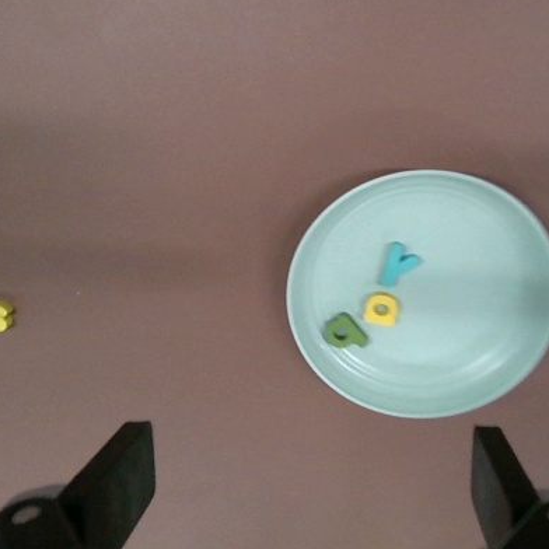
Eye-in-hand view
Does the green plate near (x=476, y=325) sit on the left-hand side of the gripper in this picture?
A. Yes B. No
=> B
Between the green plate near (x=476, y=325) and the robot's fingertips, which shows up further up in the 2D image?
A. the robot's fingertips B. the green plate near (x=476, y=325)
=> B
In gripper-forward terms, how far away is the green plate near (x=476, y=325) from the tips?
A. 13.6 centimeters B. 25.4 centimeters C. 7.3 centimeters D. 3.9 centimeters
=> B
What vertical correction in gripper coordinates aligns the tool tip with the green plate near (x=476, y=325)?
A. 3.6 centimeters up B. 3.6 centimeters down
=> B
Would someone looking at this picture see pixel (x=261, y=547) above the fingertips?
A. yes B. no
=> B
